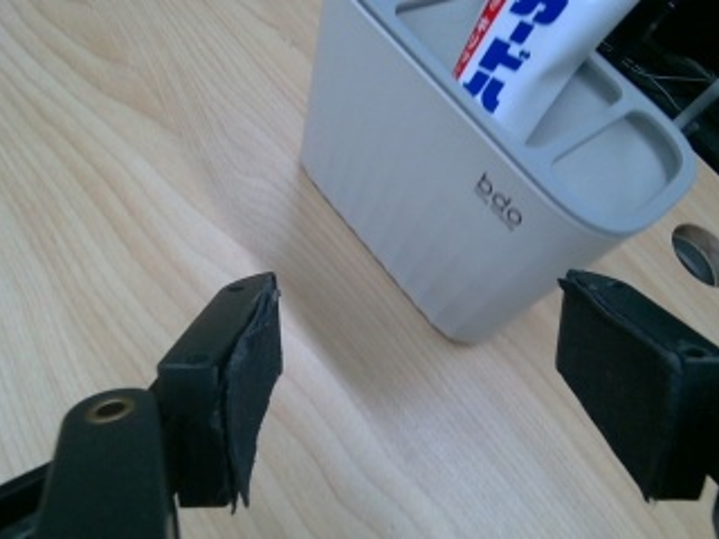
Input: Find the depth of the pale grey ribbed plastic holder at column 434, row 214.
A) 21 in B) 5 in C) 8 in D) 13 in
Output: C
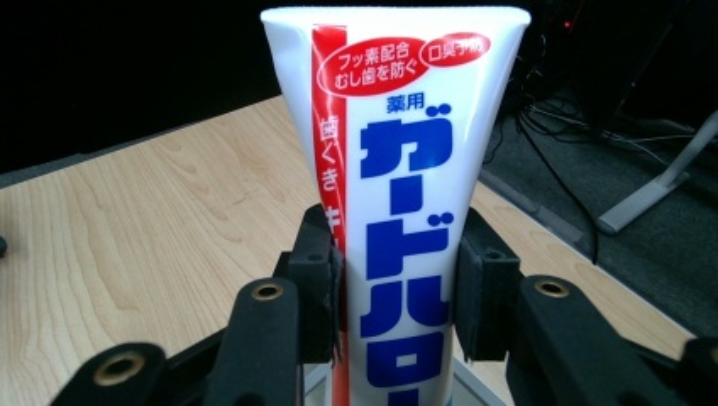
Input: Find the depth of point column 629, row 131.
A) 62 in B) 22 in C) 37 in D) 13 in
Output: A
